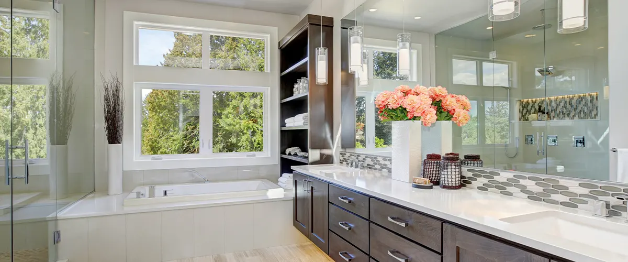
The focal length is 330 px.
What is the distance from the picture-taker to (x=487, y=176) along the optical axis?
175 centimetres

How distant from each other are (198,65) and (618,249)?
394 centimetres

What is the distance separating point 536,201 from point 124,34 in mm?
4038

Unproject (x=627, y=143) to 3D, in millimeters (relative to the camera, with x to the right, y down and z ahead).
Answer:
(1123, 46, 1188)

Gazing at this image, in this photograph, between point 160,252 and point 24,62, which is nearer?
point 24,62

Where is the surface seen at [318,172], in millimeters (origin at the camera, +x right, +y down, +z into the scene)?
(40, 333, 2654)

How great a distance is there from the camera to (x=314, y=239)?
8.61 ft

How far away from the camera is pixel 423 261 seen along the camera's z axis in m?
1.41

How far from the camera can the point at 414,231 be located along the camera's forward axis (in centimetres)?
146

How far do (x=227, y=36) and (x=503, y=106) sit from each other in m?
3.39

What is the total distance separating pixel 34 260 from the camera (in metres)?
2.36

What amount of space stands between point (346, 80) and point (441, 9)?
1198 mm

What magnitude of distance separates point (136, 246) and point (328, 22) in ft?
8.89

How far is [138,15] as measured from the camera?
3738 millimetres

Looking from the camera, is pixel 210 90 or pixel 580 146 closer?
pixel 580 146

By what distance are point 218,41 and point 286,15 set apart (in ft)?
3.09

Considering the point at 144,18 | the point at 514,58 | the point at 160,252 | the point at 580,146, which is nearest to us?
the point at 580,146

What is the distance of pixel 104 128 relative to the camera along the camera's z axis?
3590 millimetres

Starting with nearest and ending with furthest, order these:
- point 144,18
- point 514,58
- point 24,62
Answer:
point 514,58, point 24,62, point 144,18

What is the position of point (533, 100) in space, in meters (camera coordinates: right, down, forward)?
(0.98, -0.14, 1.49)

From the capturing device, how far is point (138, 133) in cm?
378

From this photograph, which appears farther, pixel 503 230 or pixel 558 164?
pixel 558 164

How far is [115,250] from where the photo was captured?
2811 millimetres
